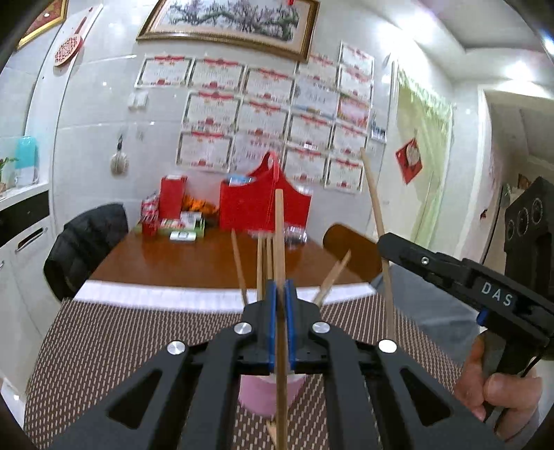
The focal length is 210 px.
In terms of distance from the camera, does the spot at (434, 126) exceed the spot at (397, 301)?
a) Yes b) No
a
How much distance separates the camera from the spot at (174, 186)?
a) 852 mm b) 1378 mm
a
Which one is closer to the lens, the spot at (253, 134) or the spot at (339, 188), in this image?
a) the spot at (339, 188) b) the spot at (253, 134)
b
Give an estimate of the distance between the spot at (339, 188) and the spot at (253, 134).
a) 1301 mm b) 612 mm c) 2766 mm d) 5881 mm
b
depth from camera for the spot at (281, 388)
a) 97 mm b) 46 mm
a
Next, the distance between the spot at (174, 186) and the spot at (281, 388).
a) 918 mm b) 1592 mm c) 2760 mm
a
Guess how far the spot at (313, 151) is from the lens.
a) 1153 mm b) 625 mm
a
